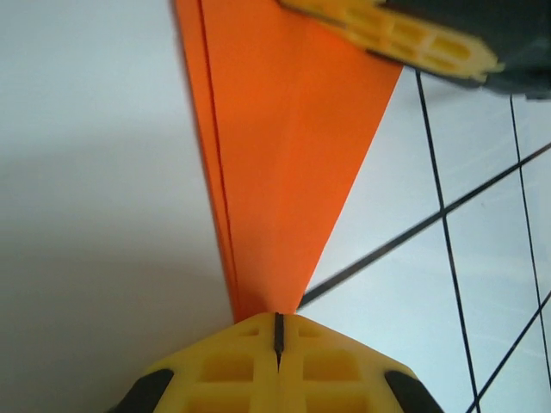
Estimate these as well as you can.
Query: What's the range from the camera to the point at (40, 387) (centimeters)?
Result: Approximately 6.6cm.
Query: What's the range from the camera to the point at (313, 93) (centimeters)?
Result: About 10.9cm.
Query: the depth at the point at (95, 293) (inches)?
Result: That's 2.8in.
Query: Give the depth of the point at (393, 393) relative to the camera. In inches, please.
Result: Approximately 2.3in.
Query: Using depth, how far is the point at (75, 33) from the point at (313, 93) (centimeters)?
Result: Close to 6.6cm.
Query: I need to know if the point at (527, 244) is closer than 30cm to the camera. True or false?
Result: True
